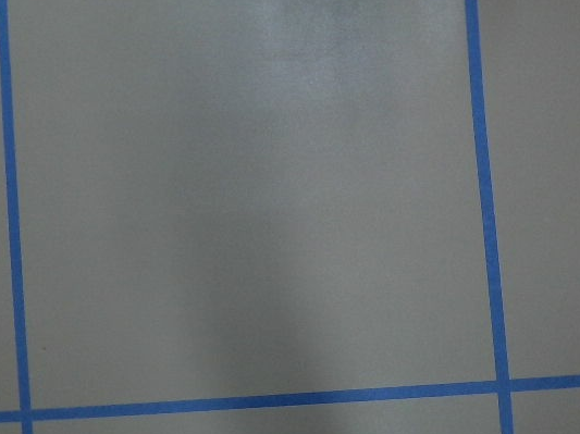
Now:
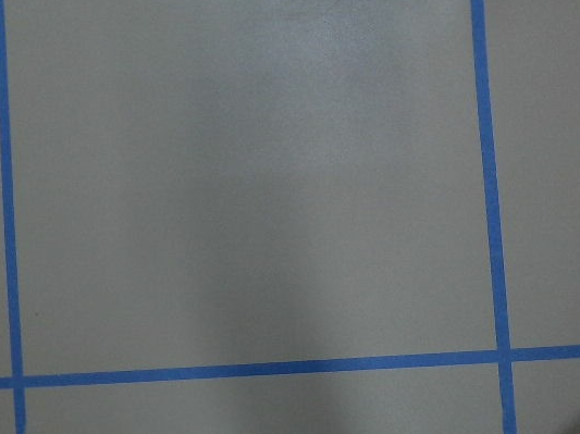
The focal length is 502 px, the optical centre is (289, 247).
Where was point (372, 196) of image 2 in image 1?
[374, 231]
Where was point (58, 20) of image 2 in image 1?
[63, 58]
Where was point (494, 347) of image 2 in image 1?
[493, 378]
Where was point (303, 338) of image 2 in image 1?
[307, 371]
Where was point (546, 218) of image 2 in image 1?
[542, 252]
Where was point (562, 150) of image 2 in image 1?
[556, 187]
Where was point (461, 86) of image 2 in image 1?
[459, 124]
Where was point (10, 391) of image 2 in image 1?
[18, 424]
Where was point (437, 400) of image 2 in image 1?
[439, 430]
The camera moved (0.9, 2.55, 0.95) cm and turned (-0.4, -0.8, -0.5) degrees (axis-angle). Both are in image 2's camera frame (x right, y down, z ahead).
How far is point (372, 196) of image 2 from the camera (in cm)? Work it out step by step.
Same point in image 1: (374, 231)
Lens distortion: small
Corrected for the turn = (374, 231) rotated by (0.4, 0.8, 0.5) degrees = (381, 228)
Shift in y = 228 - 196 = 32 px
Pixels from centre = 228 - 247 = -19 px
Depth = (focal length * move down - pixels from centre * move ahead) / shift = (502 * 2.55 - (-19) * 0.95) / 32 = (1280.1 - (-18.05)) / 32 = 1298.15 / 32 = 40.6 cm
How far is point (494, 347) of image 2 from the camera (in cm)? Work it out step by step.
Same point in image 1: (493, 378)
Lens distortion: small
Corrected for the turn = (493, 378) rotated by (0.4, 0.8, 0.5) degrees = (500, 377)
Shift in y = 377 - 347 = 30 px
Pixels from centre = 377 - 247 = 130 px
Depth = (focal length * move down - pixels from centre * move ahead) / shift = (502 * 2.55 - 130 * 0.95) / 30 = (1280.1 - 123.5) / 30 = 1156.6 / 30 = 38.6 cm
